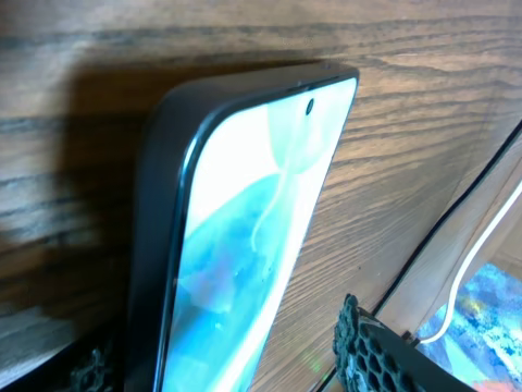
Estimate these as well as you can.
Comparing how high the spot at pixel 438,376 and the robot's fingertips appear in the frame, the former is lower.
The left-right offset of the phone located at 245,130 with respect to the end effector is 0.1 cm to the right.
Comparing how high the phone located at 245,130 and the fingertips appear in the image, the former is higher.
